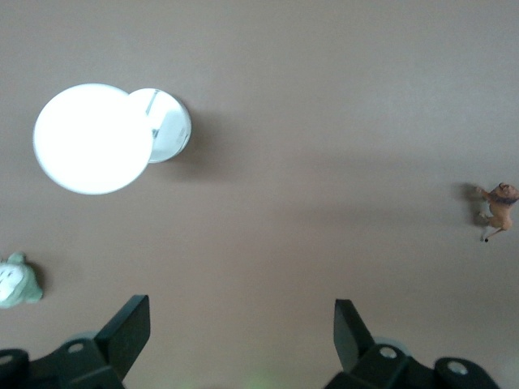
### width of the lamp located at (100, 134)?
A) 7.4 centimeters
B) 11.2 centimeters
B

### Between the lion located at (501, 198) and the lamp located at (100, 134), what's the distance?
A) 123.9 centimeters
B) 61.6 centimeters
B

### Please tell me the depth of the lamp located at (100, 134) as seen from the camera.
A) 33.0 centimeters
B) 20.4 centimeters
A

